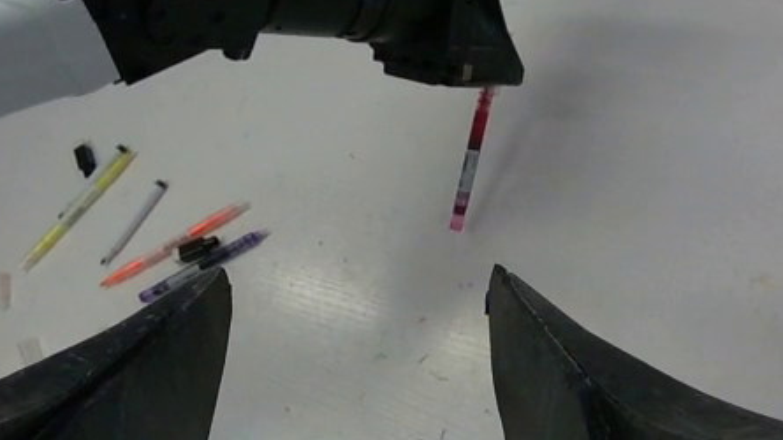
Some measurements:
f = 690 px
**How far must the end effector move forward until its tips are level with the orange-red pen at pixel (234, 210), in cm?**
28.2 cm

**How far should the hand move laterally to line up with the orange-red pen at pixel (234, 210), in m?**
0.118 m left

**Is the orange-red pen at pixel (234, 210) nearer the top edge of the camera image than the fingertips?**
yes

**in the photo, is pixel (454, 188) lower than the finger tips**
no

